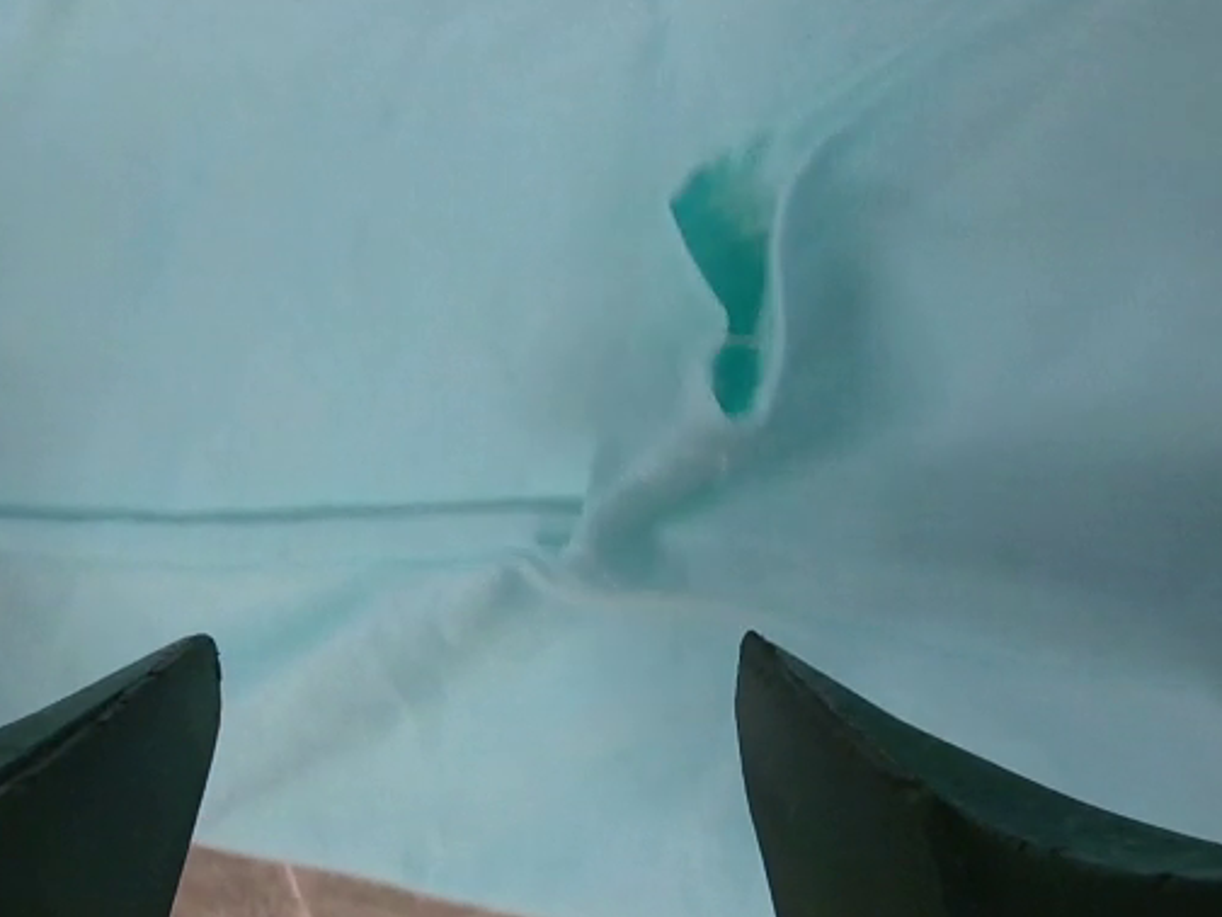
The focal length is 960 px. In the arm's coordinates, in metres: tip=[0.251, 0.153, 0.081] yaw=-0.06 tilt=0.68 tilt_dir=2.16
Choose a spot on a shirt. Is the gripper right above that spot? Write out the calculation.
Shirt: at (318, 260)
Where the gripper would land: (621, 533)
Error right in the image ~ -0.073 m
Error up in the image ~ 0.055 m
Image right, in the arm's axes = (cos(yaw), sin(yaw)) = (cos(-0.06), sin(-0.06)) = (0.998, -0.060)
Image up, in the arm's axes = (-sin(yaw), cos(yaw)) = (0.060, 0.998)
Move = error right * image right + error up * image up = -0.073 * (0.998, -0.060) + 0.055 * (0.060, 0.998) = (-0.070, 0.059) m
Target = tip + move = (0.251, 0.153) + (-0.070, 0.059) = (0.181, 0.212) m
Length of the move = sqrt((-0.070)**2 + 0.059**2) = 0.092 m
Lined up (within 0.02 m)? 0.092 >= 0.02, so no
